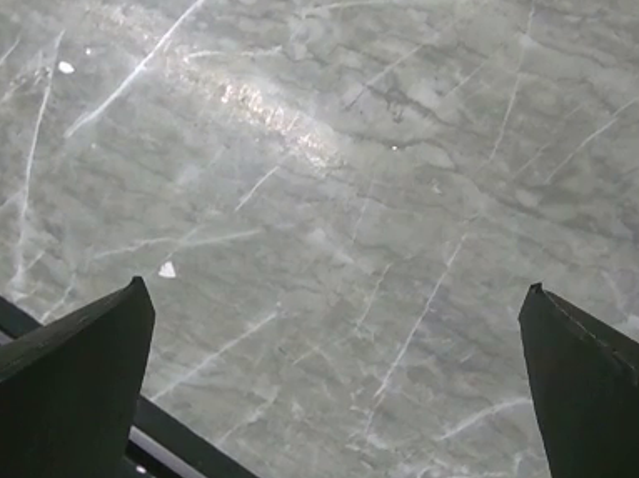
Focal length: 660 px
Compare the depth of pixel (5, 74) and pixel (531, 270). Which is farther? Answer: pixel (5, 74)
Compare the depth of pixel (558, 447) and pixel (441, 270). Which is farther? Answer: pixel (441, 270)
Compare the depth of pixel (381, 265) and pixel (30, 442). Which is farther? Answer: pixel (381, 265)
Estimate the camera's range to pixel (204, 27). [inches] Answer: 11.1 inches
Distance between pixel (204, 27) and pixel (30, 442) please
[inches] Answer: 8.6 inches
